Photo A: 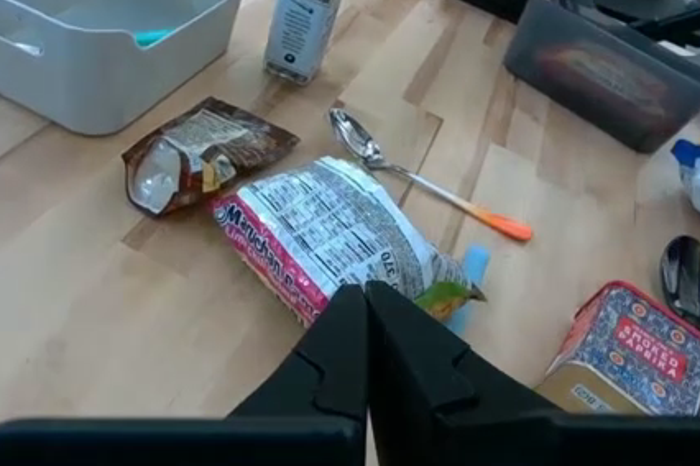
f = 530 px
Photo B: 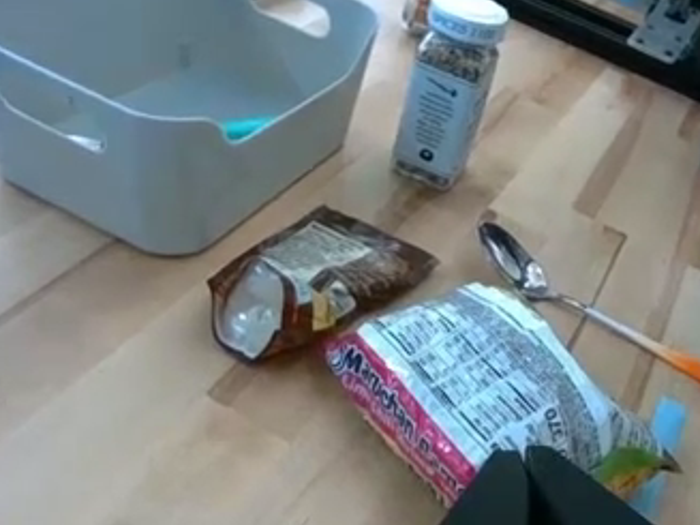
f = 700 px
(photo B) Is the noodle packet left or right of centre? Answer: right
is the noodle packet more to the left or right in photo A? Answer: left
